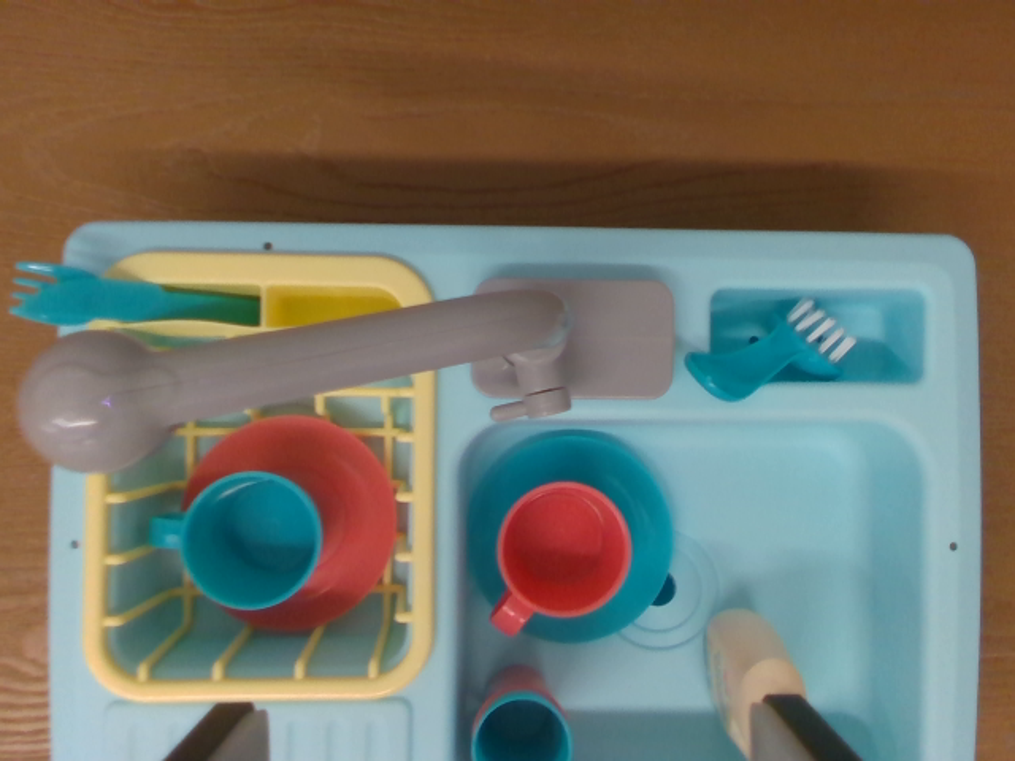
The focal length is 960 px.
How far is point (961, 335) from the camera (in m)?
0.41
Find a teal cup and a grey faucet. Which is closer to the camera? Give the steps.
Teal cup: at (248, 538), depth ≈ 45.1 cm
Grey faucet: at (103, 397), depth ≈ 21.4 cm
Depths: 21.4 < 45.1
Closer to the camera: grey faucet
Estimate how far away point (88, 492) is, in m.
0.40
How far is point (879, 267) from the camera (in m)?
0.41
